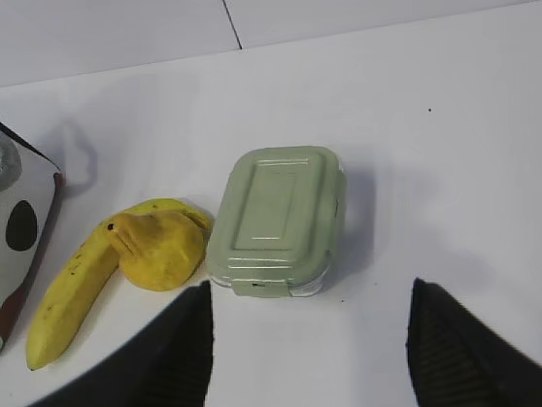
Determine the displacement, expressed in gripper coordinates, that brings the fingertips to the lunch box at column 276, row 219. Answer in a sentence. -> It's 22 millimetres to the left, 90 millimetres down and 253 millimetres forward in the gripper's frame.
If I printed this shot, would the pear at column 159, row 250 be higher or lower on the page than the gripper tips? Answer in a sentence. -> In the shot, the pear at column 159, row 250 appears higher than the gripper tips.
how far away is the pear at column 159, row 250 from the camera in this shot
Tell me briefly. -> 402 millimetres.
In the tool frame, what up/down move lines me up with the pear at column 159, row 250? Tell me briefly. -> The gripper should go 120 millimetres down.
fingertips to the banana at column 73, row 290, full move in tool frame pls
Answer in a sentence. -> You'd move 203 millimetres to the left, 163 millimetres down and 264 millimetres forward.
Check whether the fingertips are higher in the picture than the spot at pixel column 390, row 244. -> No.
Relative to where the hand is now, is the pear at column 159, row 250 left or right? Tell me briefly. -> Going by the photo, left.
